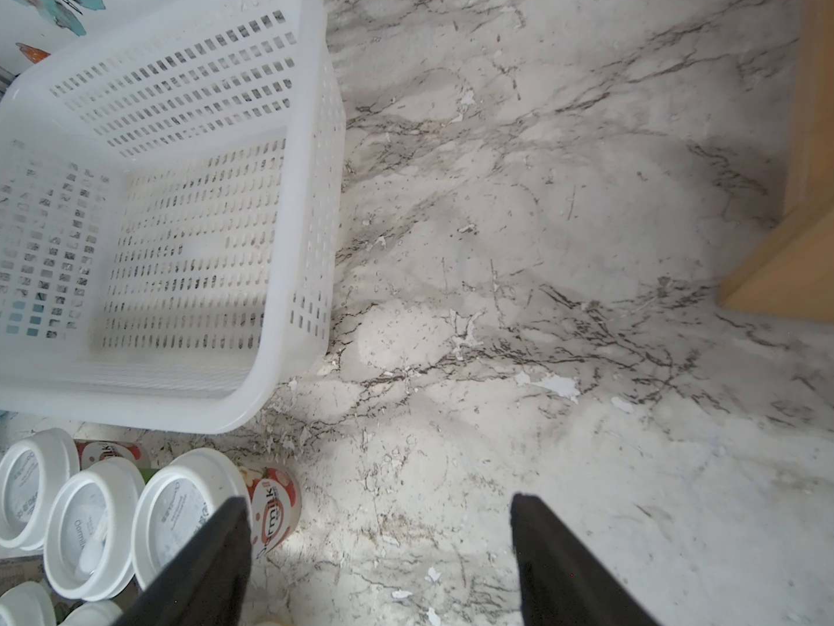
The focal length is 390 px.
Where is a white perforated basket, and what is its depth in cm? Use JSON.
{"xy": [137, 285], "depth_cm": 37.1}
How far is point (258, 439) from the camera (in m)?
0.28
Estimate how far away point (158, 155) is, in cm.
38.9
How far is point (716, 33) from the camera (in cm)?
21.7
